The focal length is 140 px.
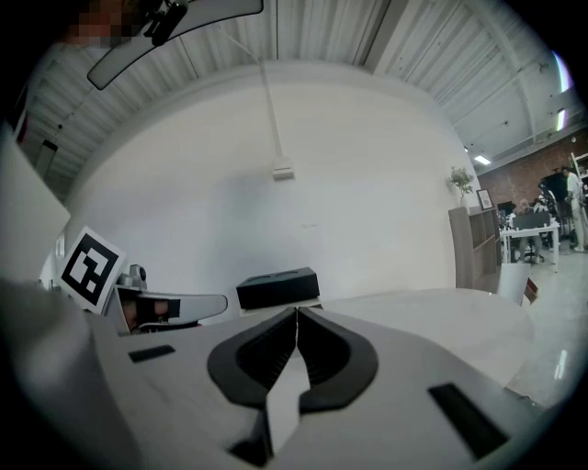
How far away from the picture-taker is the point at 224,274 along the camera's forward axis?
521 millimetres

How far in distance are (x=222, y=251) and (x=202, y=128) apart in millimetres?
708

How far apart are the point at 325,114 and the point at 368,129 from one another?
25.7cm

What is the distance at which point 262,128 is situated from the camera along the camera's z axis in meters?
0.581

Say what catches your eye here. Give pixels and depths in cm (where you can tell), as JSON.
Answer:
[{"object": "conduit", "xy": [269, 99]}, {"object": "box", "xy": [277, 287], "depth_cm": 38.6}]

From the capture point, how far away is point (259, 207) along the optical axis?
21.58 inches

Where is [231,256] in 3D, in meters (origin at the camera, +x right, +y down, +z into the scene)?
(-0.254, 0.080, 0.528)

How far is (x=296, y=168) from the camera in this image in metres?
0.569

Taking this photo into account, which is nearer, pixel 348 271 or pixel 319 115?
pixel 348 271

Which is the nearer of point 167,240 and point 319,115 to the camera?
point 167,240

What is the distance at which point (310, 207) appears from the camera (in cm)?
55.8

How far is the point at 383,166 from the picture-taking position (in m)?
0.594

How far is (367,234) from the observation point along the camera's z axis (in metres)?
0.560

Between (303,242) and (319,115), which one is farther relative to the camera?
(319,115)

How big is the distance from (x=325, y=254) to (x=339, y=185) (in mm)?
305

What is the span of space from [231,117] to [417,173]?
1099 millimetres

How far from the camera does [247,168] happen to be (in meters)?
0.560

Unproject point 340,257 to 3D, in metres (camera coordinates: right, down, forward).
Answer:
(0.185, 0.085, 0.547)
